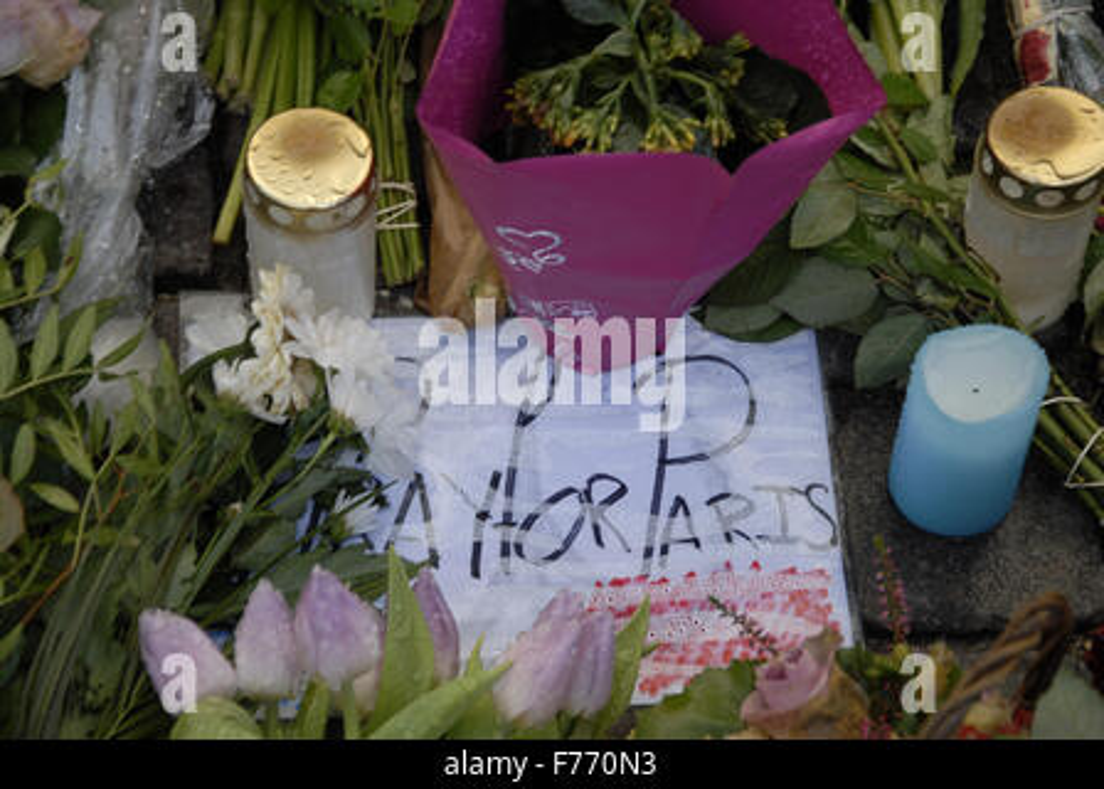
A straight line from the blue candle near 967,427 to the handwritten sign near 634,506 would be 17.4 cm long.
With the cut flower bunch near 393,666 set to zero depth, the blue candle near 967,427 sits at 14.5 cm.
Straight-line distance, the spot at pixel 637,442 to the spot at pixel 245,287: 22.0 cm.
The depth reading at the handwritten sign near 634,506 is 112.6 cm.
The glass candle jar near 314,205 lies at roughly 108.5 cm from the camera.
